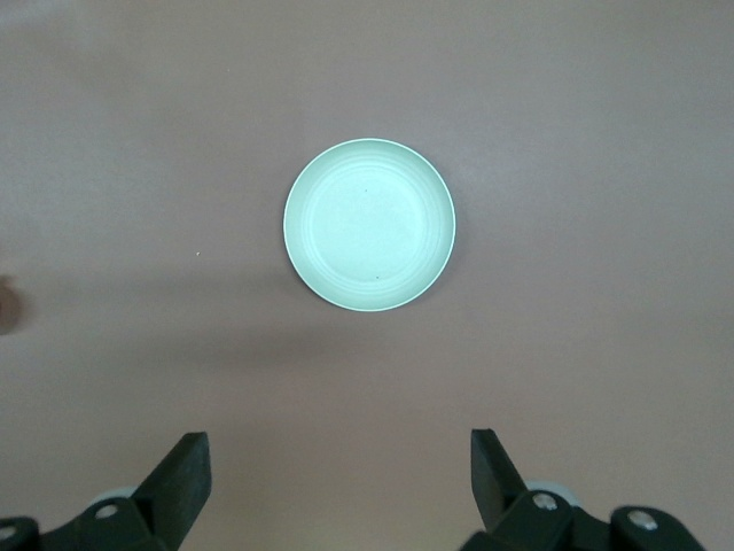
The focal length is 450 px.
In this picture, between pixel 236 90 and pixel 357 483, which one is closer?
pixel 236 90

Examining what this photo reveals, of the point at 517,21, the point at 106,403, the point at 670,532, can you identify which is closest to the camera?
the point at 670,532

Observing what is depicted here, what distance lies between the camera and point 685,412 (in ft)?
2.08

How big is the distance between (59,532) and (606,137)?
0.66 meters

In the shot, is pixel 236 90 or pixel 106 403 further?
pixel 106 403

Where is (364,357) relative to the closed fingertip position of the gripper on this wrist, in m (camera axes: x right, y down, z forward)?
(0.003, 0.053, 0.463)

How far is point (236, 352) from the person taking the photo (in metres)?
0.63

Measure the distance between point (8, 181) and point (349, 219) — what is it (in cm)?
46.4

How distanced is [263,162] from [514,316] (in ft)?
1.31

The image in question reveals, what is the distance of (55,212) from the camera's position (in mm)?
600

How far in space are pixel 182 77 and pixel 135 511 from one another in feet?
1.95

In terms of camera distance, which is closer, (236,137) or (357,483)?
(236,137)

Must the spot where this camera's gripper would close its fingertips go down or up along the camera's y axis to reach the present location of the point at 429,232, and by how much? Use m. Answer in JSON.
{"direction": "up", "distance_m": 0.120}

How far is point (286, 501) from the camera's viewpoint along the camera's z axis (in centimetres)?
66.0

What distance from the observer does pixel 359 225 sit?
23.52 inches

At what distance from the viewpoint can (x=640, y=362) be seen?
625mm

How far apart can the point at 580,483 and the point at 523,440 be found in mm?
113

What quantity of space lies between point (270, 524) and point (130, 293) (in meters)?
0.40

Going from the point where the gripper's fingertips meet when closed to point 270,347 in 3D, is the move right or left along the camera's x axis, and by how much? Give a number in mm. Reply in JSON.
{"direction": "left", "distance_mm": 130}

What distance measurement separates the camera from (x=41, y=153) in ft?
1.93

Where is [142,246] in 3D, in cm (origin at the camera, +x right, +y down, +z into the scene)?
(-31.2, -4.3, 60.6)

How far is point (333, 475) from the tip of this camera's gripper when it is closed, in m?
0.54

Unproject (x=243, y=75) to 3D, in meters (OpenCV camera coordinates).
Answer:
(-0.164, -0.262, 0.573)

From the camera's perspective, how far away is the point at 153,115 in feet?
1.91

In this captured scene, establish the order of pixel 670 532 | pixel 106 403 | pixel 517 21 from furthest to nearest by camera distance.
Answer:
1. pixel 106 403
2. pixel 517 21
3. pixel 670 532

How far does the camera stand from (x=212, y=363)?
2.066 feet

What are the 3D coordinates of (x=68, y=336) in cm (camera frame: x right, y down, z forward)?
(-42.9, 8.5, 62.6)
